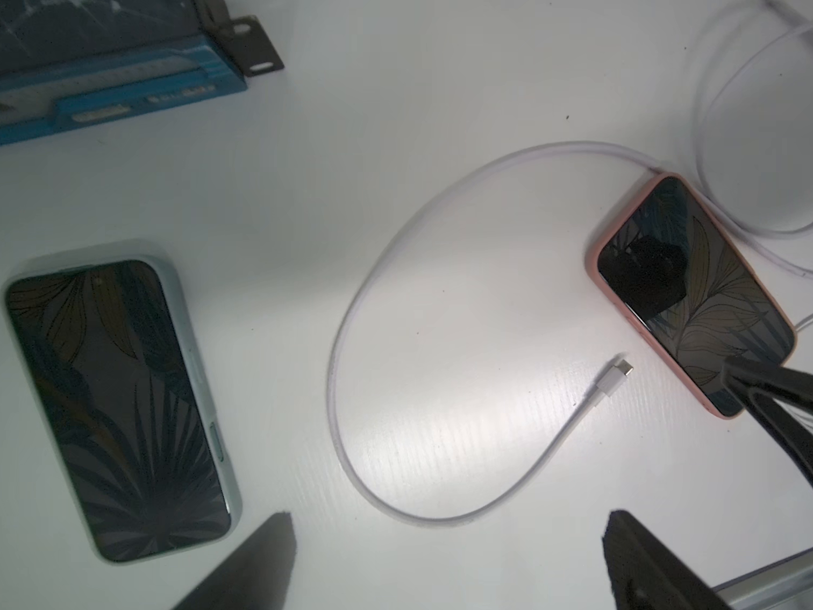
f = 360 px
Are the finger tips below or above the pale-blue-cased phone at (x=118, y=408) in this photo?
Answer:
Below
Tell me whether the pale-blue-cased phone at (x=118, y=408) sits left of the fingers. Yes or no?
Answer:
Yes
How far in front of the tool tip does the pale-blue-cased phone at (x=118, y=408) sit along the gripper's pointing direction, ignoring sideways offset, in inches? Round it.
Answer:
Roughly 3 in
